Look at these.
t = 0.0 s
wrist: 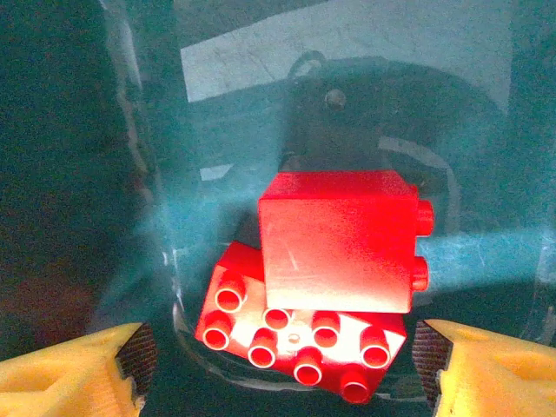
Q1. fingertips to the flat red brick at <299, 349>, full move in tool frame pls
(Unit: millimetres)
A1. Right by 5 millimetres; down by 11 millimetres; forward by 6 millimetres

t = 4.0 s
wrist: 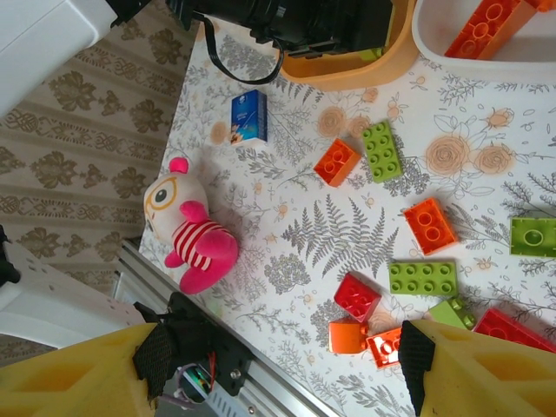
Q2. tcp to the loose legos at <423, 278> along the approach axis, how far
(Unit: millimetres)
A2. 201 millimetres

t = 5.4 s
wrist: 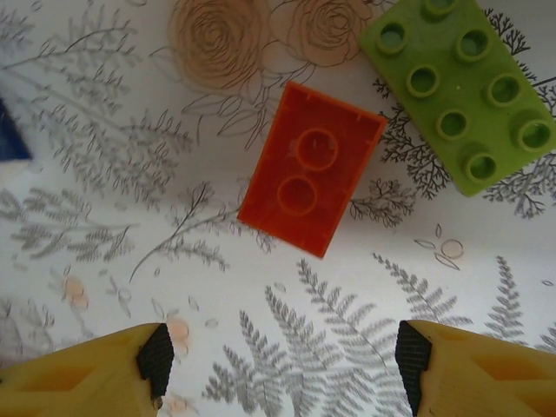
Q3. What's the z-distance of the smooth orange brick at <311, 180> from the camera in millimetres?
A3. 107 millimetres

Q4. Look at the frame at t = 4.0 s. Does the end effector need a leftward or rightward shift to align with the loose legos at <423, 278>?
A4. Right

